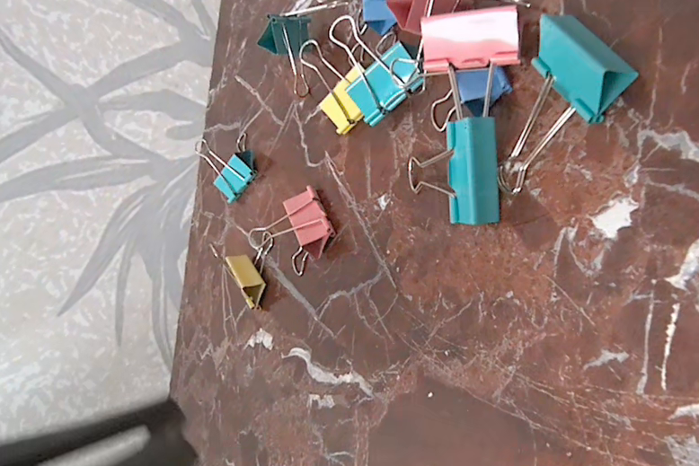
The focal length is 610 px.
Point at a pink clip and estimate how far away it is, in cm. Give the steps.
Pixel: (474, 39)
Edge pixels: (421, 45), (518, 35)
Size in pixels = √((518 - 421)² + (45 - 35)²) = 98 px
Actual size ≈ 5.0 cm
Depth = focal length · actual size / size in pixels = 610 · 5.0 / 98 = 31.1 cm
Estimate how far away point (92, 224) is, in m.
0.70
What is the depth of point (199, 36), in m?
0.76
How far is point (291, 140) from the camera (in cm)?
52.1
